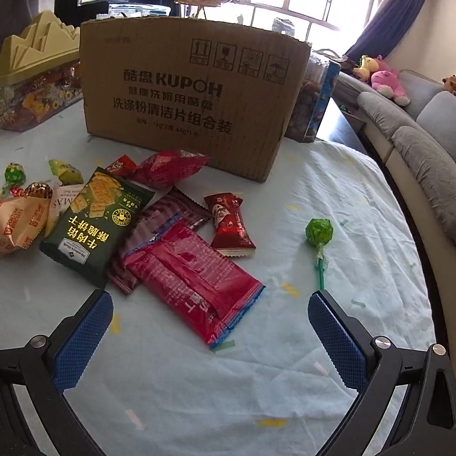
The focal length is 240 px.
Drawing a vertical line through the red snack pack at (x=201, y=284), how many of the green lollipop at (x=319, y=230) and the red snack pack lie strictly to its right in the picture: one or none?
A: one
B: none
A: one

Poking the green lollipop so it moves away from the image's vertical centre line: left or right side?
A: right
B: left
B: left

